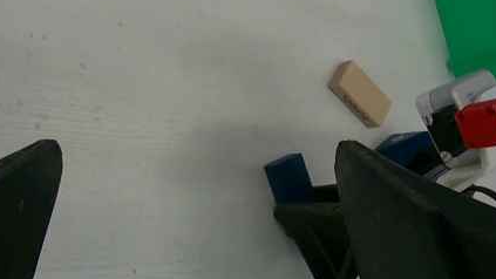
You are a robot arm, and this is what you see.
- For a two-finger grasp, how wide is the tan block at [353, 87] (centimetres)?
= 3.2
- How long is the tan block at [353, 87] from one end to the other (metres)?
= 0.063
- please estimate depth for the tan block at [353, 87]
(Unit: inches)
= 16.0
